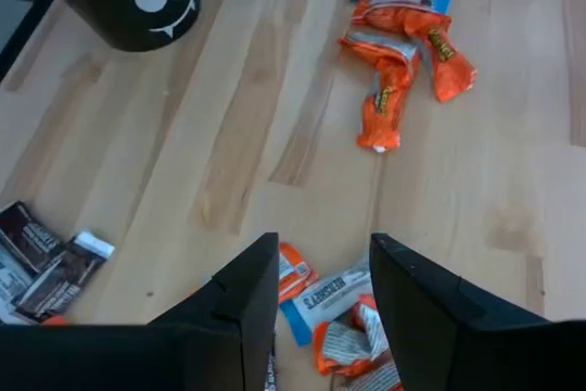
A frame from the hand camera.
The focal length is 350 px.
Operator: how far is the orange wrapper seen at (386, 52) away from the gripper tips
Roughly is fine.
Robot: 23 cm.
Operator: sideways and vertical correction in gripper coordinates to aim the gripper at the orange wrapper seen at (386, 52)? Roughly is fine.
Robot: 6 cm right and 6 cm up.
